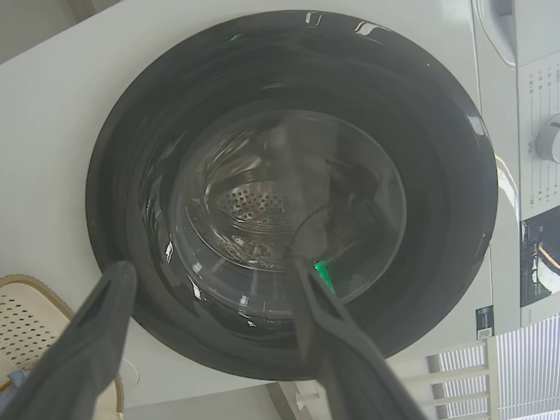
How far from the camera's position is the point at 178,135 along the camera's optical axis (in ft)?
1.318

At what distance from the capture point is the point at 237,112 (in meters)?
0.410

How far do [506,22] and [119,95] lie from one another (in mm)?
378

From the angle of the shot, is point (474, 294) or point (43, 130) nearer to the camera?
point (43, 130)

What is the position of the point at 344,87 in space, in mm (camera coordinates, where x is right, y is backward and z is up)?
(62, -392, 121)

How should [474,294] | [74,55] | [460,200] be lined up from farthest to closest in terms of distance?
[474,294], [460,200], [74,55]

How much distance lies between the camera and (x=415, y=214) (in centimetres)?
46.5

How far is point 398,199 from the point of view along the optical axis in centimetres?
46.9

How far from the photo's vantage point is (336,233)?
0.520 meters

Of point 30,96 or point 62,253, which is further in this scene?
point 62,253

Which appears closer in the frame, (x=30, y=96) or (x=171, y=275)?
(x=30, y=96)

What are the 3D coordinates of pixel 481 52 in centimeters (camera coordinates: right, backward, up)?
(19.1, -39.4, 15.1)

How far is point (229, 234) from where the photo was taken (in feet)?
1.727

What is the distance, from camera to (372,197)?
487mm

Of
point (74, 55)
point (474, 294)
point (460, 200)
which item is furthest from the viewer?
point (474, 294)

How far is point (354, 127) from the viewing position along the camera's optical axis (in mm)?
428

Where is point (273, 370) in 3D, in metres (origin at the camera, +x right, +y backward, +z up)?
(-0.010, -0.550, -0.224)

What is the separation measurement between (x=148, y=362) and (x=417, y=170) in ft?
1.562

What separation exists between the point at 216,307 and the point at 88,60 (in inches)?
13.66

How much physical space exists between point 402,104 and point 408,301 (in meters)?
0.249

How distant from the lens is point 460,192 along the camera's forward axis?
1.441ft

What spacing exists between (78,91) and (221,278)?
304 millimetres

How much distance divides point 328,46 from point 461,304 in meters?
0.404
